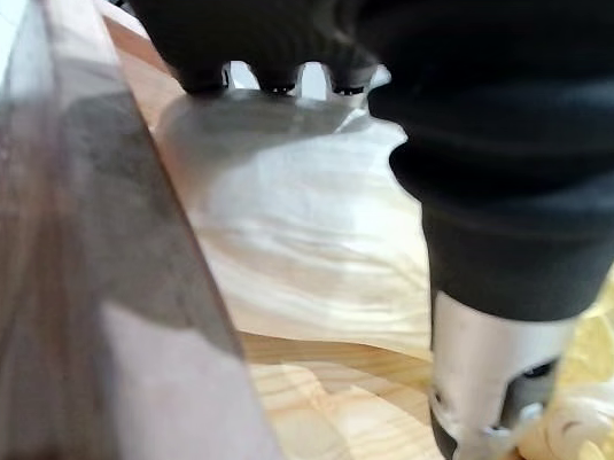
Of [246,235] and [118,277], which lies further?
[246,235]

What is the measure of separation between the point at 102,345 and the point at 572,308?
0.275ft

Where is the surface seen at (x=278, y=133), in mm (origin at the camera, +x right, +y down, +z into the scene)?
(-9, -30, 112)

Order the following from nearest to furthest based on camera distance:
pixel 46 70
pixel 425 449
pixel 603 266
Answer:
1. pixel 603 266
2. pixel 46 70
3. pixel 425 449

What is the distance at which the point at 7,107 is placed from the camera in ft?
0.441

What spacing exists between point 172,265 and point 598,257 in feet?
0.261

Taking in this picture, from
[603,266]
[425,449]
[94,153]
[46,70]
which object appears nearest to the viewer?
[603,266]

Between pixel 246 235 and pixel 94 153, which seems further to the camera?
pixel 246 235

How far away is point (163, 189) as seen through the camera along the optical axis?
0.278 ft

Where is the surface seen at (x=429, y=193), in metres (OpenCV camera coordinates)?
(0.023, -0.007, 0.063)

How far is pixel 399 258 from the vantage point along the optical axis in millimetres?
114

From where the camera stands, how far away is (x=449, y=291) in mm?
72

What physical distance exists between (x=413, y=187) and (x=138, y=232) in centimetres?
5.6

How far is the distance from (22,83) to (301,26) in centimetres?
10.5

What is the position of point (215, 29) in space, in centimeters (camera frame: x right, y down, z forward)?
(-2.0, -4.5, 8.2)

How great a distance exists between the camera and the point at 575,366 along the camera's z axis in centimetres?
16.8

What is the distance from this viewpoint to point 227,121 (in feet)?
0.361

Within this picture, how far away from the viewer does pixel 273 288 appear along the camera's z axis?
112mm

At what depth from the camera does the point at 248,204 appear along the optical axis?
4.07 inches

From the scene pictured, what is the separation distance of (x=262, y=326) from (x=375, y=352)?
0.077 m

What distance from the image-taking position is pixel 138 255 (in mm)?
70

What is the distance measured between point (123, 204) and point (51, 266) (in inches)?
0.78
